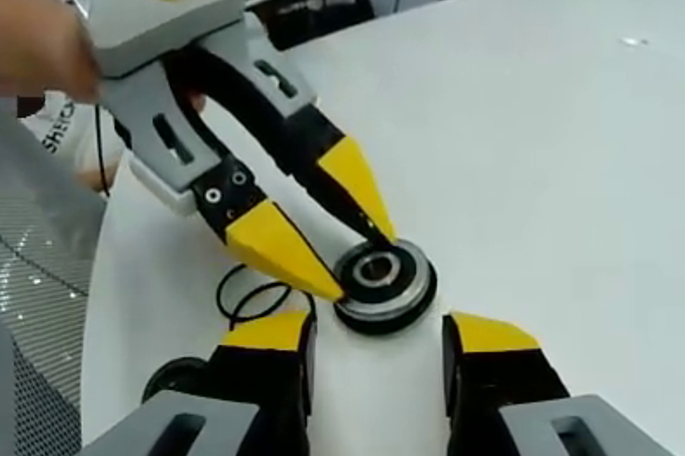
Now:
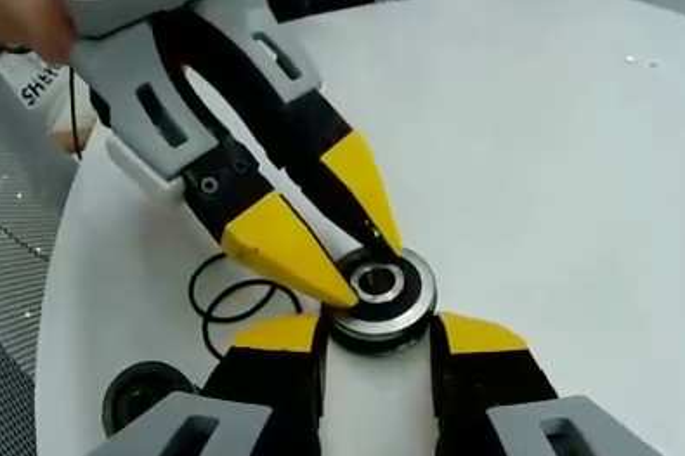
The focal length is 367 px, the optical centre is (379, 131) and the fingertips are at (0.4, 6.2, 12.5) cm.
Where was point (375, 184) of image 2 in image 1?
[368, 183]
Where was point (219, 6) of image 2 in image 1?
[221, 40]
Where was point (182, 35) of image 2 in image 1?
[192, 69]
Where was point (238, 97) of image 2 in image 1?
[247, 117]
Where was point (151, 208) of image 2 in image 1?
[178, 223]
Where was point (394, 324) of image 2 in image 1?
[392, 304]
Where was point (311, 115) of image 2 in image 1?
[307, 126]
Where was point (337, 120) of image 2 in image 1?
[330, 129]
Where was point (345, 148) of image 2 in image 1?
[339, 152]
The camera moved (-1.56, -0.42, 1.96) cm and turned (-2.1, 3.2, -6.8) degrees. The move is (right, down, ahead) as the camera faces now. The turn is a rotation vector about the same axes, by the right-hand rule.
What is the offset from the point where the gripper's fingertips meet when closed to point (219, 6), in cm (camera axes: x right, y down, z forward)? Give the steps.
Match in image 1: (221, 40)
Lens distortion: too large to triangulate
Depth ≈ 13.3 cm
Right of the camera ≈ -6.5 cm
Down from the camera ≈ -5.1 cm
Offset = (right, down, depth) − fingertips = (-6.5, -5.1, 13.3) − (0.4, 6.2, 12.5) = (-6.9, -11.3, 0.8) cm
Would closing now pinch that exact spot? no
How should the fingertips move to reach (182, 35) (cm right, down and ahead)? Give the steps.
Match in image 1: (192, 69)
Lens distortion: too large to triangulate
Depth ≈ 13.5 cm
Right of the camera ≈ -8.3 cm
Down from the camera ≈ -4.1 cm
Offset = (right, down, depth) − fingertips = (-8.3, -4.1, 13.5) − (0.4, 6.2, 12.5) = (-8.7, -10.3, 1.0) cm
Would closing now pinch that exact spot? no
